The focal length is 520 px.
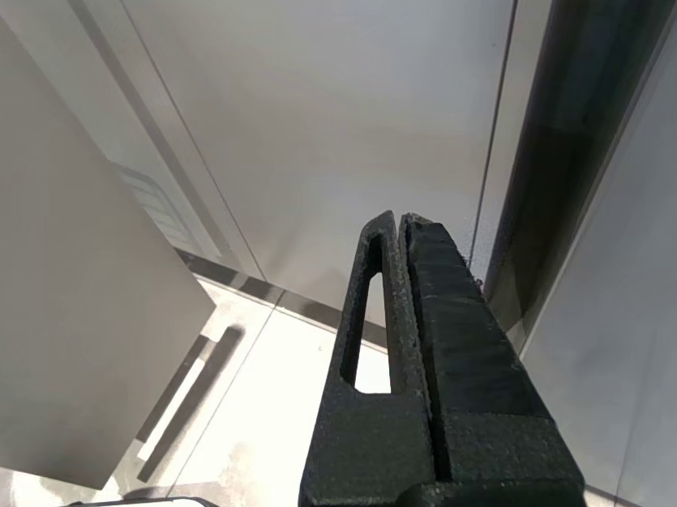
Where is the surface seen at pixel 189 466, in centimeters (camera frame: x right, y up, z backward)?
(-23.2, -32.9, -80.1)

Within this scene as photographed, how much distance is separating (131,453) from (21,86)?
0.607 m

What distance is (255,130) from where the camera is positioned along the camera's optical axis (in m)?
0.482

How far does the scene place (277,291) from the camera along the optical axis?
90.9 centimetres

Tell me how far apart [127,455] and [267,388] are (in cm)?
24.3

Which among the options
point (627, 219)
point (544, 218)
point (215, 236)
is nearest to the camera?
point (627, 219)

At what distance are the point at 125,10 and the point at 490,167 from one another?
0.318 m

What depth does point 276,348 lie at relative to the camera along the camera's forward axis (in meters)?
0.861

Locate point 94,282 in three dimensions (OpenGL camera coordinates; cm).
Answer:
(-27.6, -3.3, -58.9)

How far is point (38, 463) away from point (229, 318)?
13.86 inches

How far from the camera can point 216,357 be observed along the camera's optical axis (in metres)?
0.869

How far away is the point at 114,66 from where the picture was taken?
0.496 m

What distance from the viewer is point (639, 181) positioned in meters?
0.235

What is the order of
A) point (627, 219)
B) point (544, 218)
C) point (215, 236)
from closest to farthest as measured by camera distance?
point (627, 219) < point (544, 218) < point (215, 236)

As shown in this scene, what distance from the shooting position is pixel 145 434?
83.3 centimetres

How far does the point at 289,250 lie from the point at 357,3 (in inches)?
15.84

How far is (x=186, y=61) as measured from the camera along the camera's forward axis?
44.0cm

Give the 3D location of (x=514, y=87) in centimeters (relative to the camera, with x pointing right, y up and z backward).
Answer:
(11.1, 10.5, -32.0)

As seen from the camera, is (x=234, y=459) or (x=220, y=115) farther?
(x=234, y=459)

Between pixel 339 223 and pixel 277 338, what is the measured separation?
368mm

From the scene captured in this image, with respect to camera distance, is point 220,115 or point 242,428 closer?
point 220,115

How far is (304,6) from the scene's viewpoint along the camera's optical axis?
0.336 metres

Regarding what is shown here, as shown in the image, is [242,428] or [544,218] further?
[242,428]
